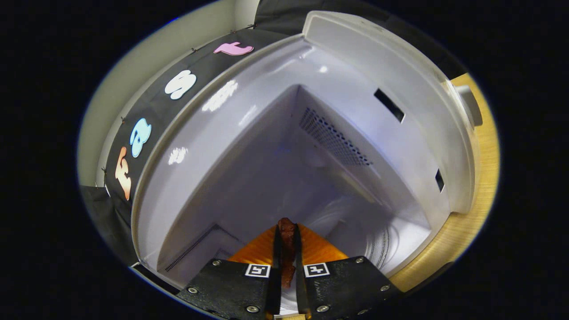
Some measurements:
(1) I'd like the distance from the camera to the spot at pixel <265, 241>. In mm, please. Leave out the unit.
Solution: 98
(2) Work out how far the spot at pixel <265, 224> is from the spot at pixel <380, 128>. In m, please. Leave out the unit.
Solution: 0.29
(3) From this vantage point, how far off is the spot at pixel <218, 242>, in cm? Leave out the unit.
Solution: 23
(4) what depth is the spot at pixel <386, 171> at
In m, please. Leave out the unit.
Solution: 0.06
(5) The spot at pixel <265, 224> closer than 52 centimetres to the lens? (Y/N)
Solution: Y
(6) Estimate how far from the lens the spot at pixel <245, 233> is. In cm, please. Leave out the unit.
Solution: 26
